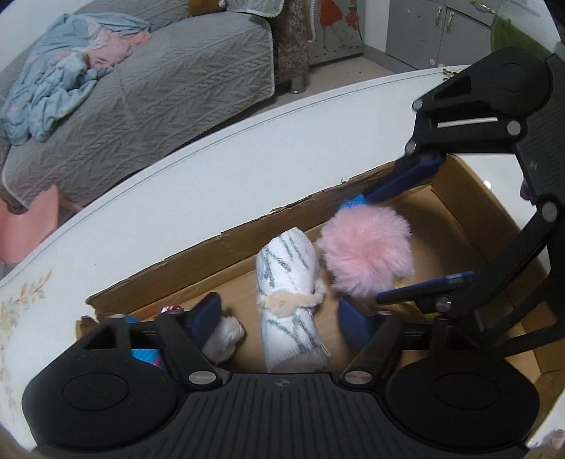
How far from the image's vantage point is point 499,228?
0.147m

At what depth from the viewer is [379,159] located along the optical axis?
22.8 cm

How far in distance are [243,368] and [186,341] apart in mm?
89

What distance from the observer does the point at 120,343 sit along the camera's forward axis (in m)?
0.071

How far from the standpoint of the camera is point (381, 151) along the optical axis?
232 mm

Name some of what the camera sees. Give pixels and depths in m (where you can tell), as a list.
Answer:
- white table [211, 184]
- fluffy pink pompom [367, 252]: 0.141 m
- cardboard box [247, 240]
- grey sofa [159, 88]

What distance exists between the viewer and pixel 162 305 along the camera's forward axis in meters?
0.180

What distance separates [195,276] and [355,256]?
0.109 meters

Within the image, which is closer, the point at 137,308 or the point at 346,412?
the point at 346,412

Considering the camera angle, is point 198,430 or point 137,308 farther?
point 137,308

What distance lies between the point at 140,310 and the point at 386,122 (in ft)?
0.977

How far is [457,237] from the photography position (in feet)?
0.597

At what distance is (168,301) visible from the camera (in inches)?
7.05

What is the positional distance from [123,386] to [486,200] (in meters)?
0.225

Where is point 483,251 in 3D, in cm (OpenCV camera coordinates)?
(16.3, 1.2, 16.9)

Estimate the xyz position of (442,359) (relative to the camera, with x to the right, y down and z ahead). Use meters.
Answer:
(0.046, 0.036, 0.060)

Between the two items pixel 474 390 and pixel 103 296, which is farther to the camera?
pixel 103 296

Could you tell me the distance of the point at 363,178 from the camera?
0.554ft
